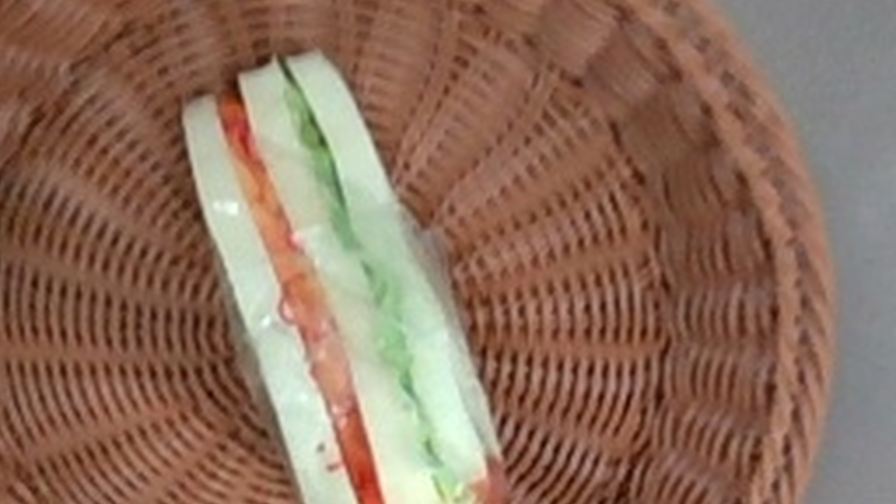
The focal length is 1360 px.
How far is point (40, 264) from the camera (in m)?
0.425
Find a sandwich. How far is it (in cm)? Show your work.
Location: (348, 316)
Edge pixels: (249, 352), (438, 287)
Size in the image = √((438 - 249)² + (352 - 287)²) = 200 px
Real size ≈ 5.0 cm
Distance = focal length · real size / size in the image = 1360 · 5.0 / 200 = 34.0 cm
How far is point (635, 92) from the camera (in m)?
0.382
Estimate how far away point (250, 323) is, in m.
0.349
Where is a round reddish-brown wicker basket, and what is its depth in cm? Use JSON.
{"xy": [61, 460], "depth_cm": 44.3}
